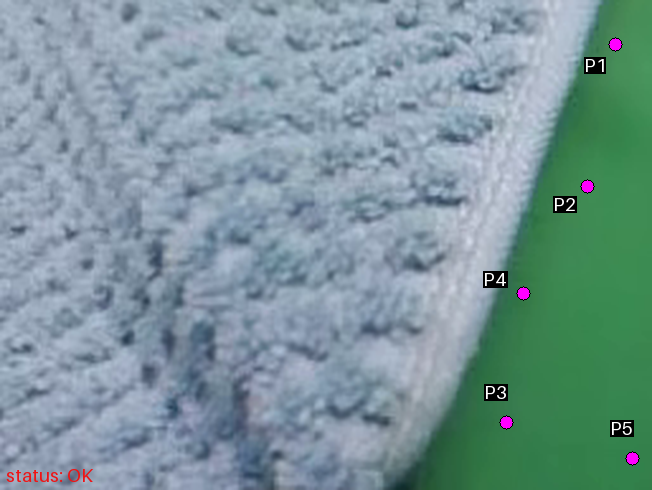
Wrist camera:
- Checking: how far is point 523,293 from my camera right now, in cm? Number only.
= 23.8
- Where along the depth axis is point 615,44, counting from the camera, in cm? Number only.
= 24.2
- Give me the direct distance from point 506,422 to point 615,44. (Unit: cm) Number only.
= 7.5
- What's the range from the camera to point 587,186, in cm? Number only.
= 23.9
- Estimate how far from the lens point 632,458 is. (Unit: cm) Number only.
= 22.8
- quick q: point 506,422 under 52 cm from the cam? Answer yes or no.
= Yes.
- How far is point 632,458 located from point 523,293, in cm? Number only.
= 3.6
